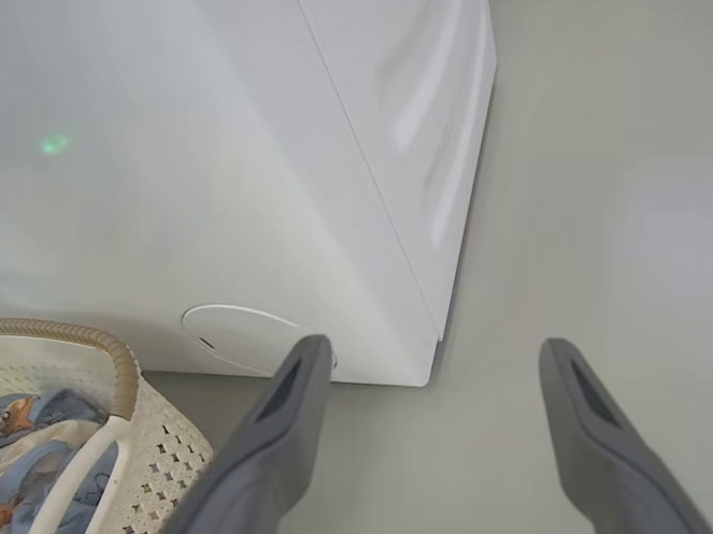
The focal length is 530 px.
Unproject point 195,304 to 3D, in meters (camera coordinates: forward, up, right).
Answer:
(0.339, -0.023, -0.098)

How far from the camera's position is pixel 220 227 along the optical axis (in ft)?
0.849

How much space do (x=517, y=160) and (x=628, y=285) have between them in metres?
0.172

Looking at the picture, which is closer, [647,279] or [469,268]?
[647,279]

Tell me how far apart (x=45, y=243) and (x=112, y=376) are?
0.116m

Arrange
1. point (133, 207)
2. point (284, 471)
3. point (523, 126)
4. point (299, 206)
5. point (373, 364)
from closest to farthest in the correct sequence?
point (284, 471) < point (299, 206) < point (133, 207) < point (373, 364) < point (523, 126)

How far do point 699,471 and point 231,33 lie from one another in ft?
1.070

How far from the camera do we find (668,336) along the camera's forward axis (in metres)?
0.338

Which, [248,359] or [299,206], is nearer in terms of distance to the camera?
[299,206]

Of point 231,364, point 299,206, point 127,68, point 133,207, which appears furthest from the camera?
point 231,364

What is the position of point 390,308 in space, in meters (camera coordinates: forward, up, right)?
(0.299, -0.024, 0.020)

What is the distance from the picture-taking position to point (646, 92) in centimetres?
48.6

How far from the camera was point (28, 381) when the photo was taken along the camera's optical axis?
0.450 meters

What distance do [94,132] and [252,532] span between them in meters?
0.202

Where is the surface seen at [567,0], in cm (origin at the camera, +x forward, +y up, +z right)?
(62.5, 33.2, 26.1)

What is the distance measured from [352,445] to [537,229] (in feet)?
0.749

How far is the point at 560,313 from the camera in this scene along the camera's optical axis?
14.93 inches

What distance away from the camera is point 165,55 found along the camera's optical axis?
0.591 ft

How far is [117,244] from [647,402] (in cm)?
32.8

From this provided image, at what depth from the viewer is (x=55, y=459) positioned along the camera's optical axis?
0.380m

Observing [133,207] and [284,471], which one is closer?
[284,471]

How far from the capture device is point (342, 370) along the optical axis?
371mm

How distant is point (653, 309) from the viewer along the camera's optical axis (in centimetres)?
35.4
